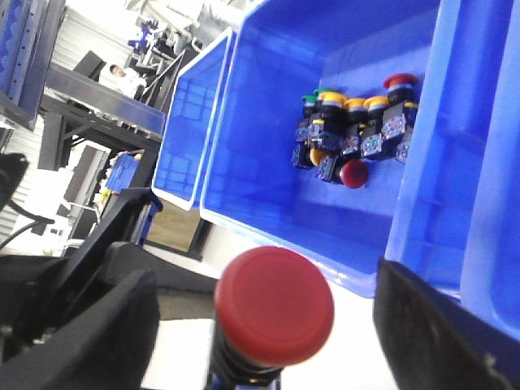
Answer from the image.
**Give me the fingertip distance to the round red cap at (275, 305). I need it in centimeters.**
0.6 centimeters.

